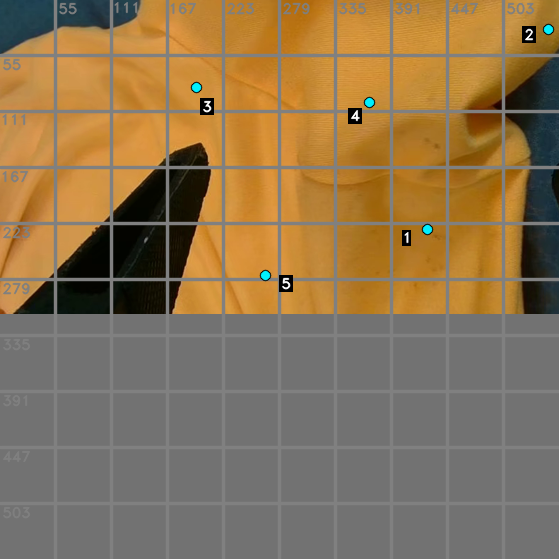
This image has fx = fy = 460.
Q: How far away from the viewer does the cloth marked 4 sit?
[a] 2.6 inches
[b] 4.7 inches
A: [b] 4.7 inches
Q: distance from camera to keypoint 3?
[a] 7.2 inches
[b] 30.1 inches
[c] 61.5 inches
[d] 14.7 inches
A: [a] 7.2 inches
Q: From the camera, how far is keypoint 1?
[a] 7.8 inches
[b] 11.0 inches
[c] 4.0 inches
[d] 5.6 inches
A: [d] 5.6 inches
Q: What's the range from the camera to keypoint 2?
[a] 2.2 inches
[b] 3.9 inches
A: [b] 3.9 inches
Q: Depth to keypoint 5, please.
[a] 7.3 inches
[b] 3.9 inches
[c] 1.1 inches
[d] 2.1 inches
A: [a] 7.3 inches
